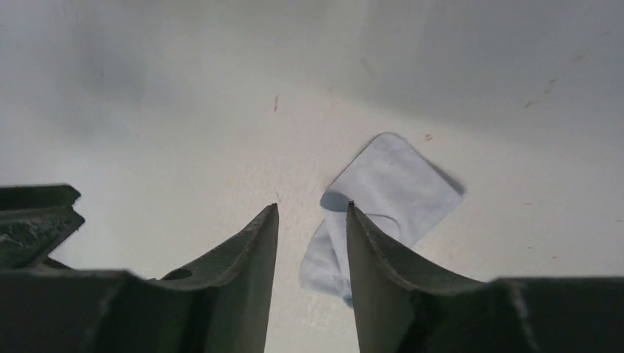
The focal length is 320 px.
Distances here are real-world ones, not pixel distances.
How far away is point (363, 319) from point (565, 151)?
0.17 metres

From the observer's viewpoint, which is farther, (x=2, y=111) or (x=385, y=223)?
(x=2, y=111)

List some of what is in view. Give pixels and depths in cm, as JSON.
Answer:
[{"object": "pale blue cloth", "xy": [394, 187], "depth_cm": 21.7}]

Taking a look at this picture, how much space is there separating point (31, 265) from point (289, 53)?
0.616ft

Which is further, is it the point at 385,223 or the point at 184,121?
the point at 184,121

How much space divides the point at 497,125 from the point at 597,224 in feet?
0.28

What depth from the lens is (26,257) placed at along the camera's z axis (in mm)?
159

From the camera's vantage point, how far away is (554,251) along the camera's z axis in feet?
0.66

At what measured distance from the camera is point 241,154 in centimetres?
24.1

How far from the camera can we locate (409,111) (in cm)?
20.0

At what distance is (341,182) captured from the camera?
0.741 ft

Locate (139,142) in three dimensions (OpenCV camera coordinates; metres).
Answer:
(-0.147, -0.029, 0.264)

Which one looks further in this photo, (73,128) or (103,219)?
(103,219)

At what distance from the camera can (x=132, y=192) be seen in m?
0.28

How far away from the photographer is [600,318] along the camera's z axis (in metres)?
0.03

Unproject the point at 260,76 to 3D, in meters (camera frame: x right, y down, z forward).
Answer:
(-0.037, -0.069, 0.220)

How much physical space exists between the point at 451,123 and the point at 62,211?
228mm

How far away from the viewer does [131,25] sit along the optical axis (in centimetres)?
23.5
